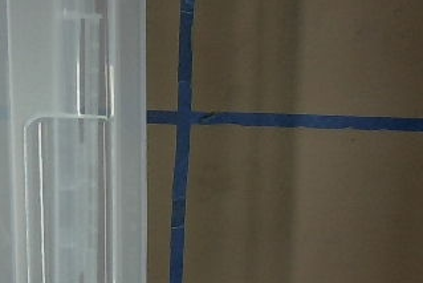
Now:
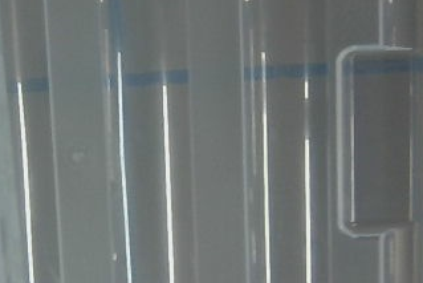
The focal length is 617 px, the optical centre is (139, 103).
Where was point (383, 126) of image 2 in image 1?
out of view
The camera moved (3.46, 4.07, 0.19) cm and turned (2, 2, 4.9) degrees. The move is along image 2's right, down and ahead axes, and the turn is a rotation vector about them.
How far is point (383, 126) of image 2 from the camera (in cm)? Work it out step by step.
Same point in image 1: out of view, so can't triangulate
Estimated depth ≈ 46.5 cm
